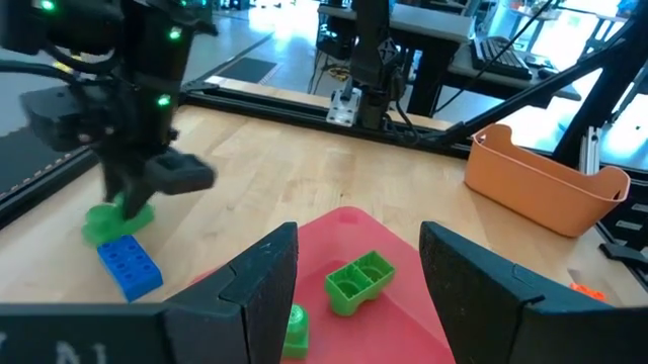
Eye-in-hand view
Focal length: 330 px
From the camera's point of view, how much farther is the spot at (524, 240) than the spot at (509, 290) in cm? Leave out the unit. 37.8
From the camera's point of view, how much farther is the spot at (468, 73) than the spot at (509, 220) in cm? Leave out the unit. 45.5
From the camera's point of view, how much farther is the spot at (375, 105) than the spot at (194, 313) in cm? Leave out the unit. 55.3
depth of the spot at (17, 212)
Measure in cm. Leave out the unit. 34.4
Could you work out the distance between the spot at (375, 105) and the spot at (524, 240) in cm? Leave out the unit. 32.5
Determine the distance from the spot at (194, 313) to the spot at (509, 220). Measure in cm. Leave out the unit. 51.5
